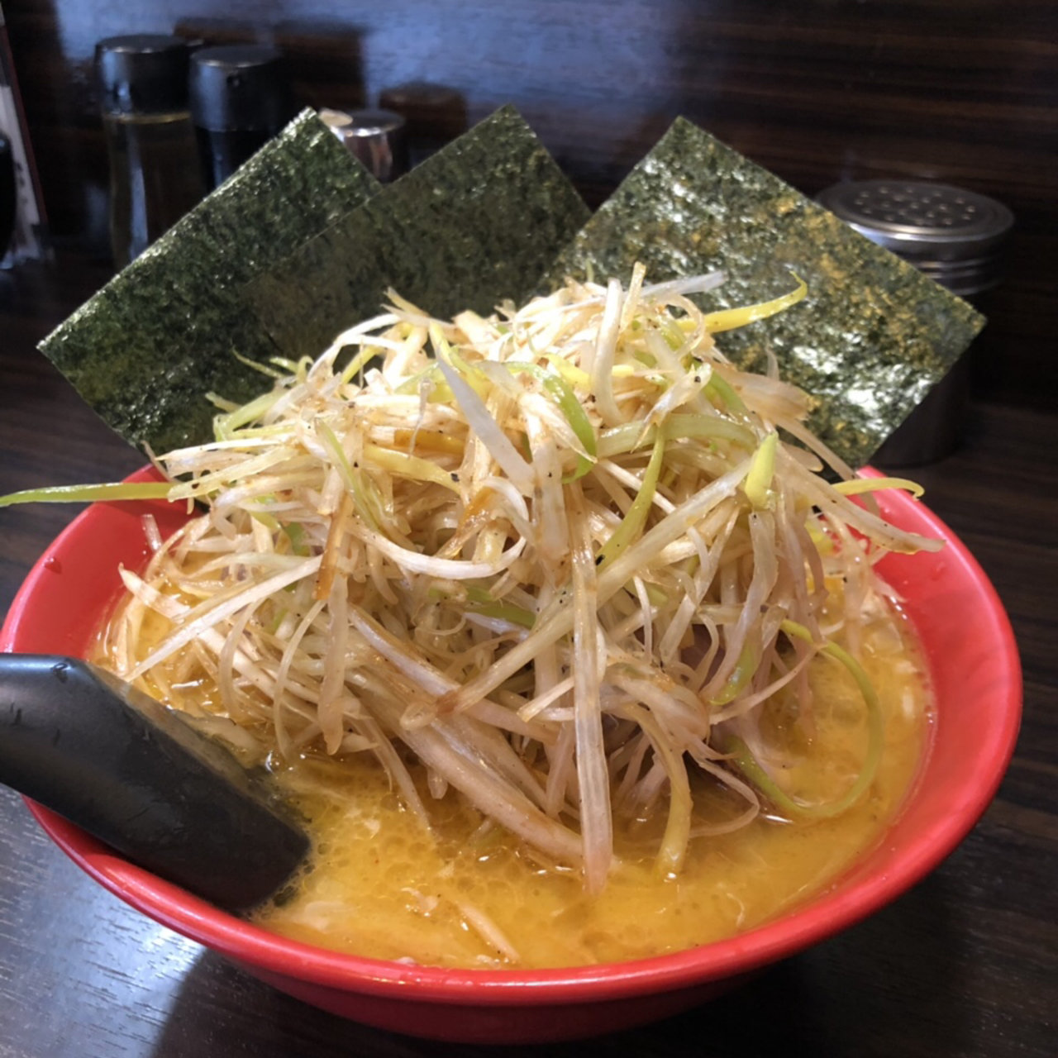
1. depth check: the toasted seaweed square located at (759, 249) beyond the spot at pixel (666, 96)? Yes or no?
No.
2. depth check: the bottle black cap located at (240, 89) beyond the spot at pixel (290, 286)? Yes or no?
Yes.
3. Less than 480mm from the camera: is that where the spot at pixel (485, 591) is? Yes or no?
Yes.
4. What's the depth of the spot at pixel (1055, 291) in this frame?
About 46.6cm.
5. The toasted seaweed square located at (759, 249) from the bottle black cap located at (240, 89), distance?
About 19.9cm.
